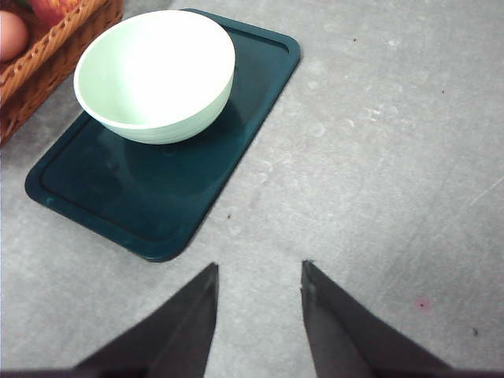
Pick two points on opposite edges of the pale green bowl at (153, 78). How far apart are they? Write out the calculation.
Real span ≈ 12.7 cm
Edges: (74, 77), (232, 77)
Span in the image = 232 - 74 = 158 px
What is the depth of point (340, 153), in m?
0.318
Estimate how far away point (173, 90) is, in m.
0.348
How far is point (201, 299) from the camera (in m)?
0.096
